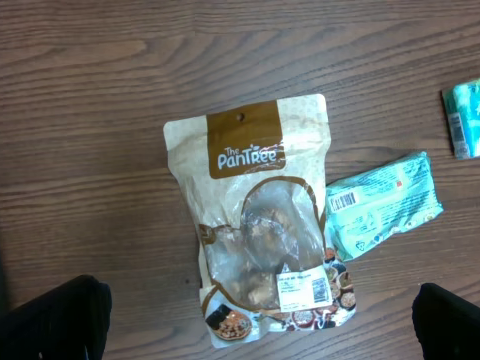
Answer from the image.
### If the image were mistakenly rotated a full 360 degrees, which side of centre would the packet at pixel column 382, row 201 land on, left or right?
right

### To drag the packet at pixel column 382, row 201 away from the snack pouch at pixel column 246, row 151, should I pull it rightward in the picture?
yes

